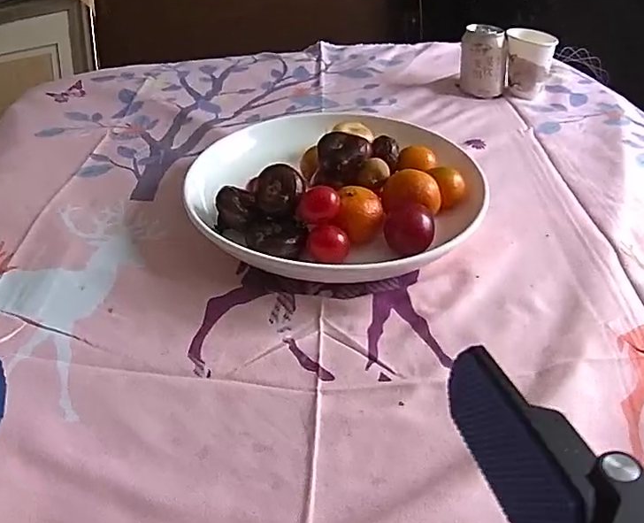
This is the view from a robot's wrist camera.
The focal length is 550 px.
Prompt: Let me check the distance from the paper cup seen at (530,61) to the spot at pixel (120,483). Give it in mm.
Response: 668 millimetres

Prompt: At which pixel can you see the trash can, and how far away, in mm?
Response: Not in this picture

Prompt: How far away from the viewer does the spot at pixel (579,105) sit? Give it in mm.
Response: 649 millimetres

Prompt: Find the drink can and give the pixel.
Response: (482,58)

